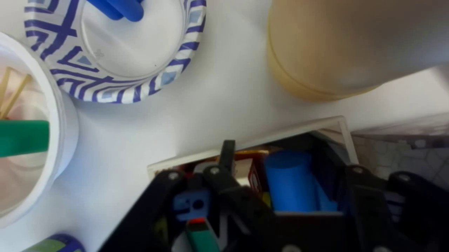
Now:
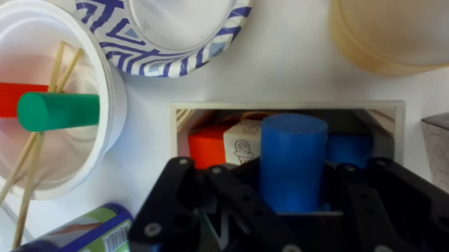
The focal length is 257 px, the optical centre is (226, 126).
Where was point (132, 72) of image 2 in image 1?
[85, 99]
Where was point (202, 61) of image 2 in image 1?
[155, 88]
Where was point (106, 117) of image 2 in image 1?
[57, 143]
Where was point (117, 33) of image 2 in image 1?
[69, 60]
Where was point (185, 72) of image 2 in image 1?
[138, 99]
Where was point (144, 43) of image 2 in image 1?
[98, 70]
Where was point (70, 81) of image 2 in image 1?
[16, 106]
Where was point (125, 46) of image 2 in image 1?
[78, 72]
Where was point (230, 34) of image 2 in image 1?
[181, 65]
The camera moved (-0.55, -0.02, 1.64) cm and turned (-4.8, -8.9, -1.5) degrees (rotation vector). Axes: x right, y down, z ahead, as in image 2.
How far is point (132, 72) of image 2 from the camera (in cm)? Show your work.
Same point in image 1: (85, 99)
Lens distortion: small
Corrected for the turn = (85, 99) rotated by (4.8, 8.9, 1.5) degrees = (133, 77)
Shift in y = 77 - 72 = 5 px, too small to triangulate
Depth ≈ 20.0 cm
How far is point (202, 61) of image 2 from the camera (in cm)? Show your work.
Same point in image 1: (155, 88)
Lens distortion: small
Corrected for the turn = (155, 88) rotated by (4.8, 8.9, 1.5) degrees = (197, 66)
Shift in x = 197 - 202 = -5 px, too small to triangulate
Depth ≈ 18.3 cm
